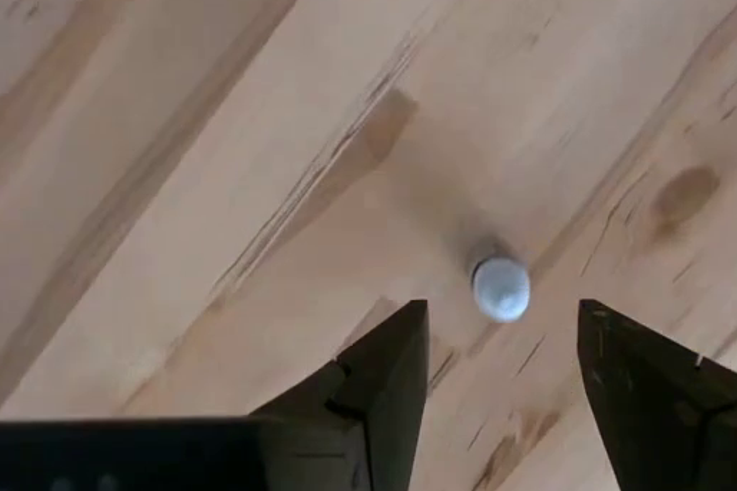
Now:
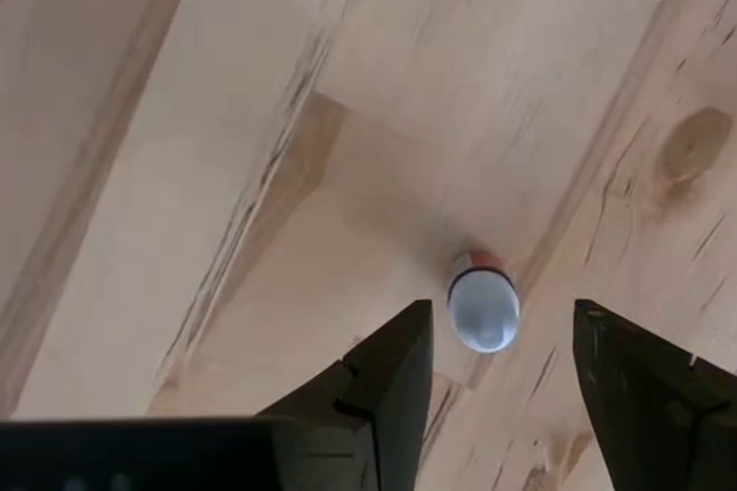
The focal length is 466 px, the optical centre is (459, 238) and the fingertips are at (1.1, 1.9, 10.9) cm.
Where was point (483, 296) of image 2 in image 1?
[505, 277]
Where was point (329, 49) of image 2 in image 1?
[414, 55]
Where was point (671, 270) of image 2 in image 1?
[651, 292]
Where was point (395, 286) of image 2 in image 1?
[420, 267]
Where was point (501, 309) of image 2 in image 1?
[518, 289]
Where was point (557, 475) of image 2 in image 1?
[524, 446]
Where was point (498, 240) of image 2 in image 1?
[517, 238]
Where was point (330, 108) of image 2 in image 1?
[404, 103]
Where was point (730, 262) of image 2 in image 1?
[698, 294]
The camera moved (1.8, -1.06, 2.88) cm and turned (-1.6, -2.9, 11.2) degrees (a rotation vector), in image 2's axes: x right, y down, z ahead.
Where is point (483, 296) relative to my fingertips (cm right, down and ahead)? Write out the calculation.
In image 1: (505, 277)
Lens distortion: small
Corrected for the turn = (505, 277) rotated by (1.6, 2.9, -11.2) degrees = (534, 252)
Parallax in x = 534 - 483 = 51 px
Pixels from centre = 534 - 459 = 75 px
Depth = (focal length × move right - pixels from centre × move ahead) / parallax = (466 × 1.8 - 75 × 2.88) / 51 = (838.8 - 216) / 51 = 622.8 / 51 = 12.2 cm
Right of the camera = (x - centre x) × depth / focal length = (483 - 459) × 12.2 / 466 = 0.6 cm
Down from the camera = (y - centre y) × depth / focal length = (296 - 238) × 12.2 / 466 = 1.5 cm
Offset = (right, down, depth) - fingertips = (0.6, 1.5, 12.2) - (1.1, 1.9, 10.9) = (-0.5, -0.4, 1.3) cm
Would closing now pinch that exact spot? maybe
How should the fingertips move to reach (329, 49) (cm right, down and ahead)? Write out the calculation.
In image 1: (414, 55)
Lens distortion: small
Corrected for the turn = (414, 55) rotated by (1.6, 2.9, -11.2) degrees = (401, 51)
Parallax in x = 401 - 329 = 72 px
Pixels from centre = 401 - 459 = -58 px
Depth = (focal length × move right - pixels from centre × move ahead) / parallax = (466 × 1.8 - (-58) × 2.88) / 72 = (838.8 - (-167.04)) / 72 = 1005.84 / 72 = 14.0 cm
Right of the camera = (x - centre x) × depth / focal length = (329 - 459) × 14.0 / 466 = -3.9 cm
Down from the camera = (y - centre y) × depth / focal length = (49 - 238) × 14.0 / 466 = -5.7 cm
Offset = (right, down, depth) - fingertips = (-3.9, -5.7, 14.0) - (1.1, 1.9, 10.9) = (-5.0, -7.6, 3.1) cm
Would closing now pinch that exact spot? no
